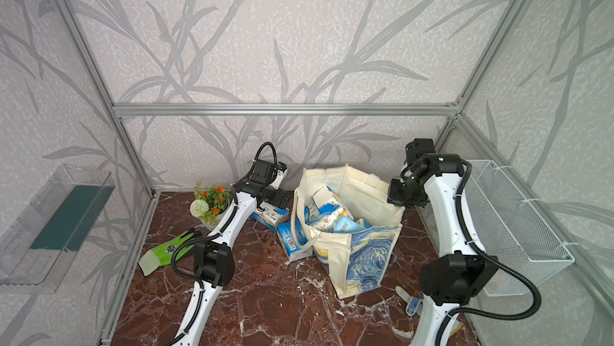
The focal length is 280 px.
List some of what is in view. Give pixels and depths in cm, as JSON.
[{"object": "blue dotted white glove", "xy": [407, 298], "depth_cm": 90.5}, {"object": "white wire basket", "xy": [507, 218], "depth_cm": 65.3}]
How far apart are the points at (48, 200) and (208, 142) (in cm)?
55.6
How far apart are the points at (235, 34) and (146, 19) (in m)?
0.248
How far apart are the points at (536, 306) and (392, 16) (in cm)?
77.8
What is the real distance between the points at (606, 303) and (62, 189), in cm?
127.1
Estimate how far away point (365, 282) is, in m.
0.920
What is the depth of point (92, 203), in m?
0.696
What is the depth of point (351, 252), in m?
0.778
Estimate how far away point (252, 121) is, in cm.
102.5
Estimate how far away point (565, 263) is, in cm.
60.0
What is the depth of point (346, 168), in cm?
90.2
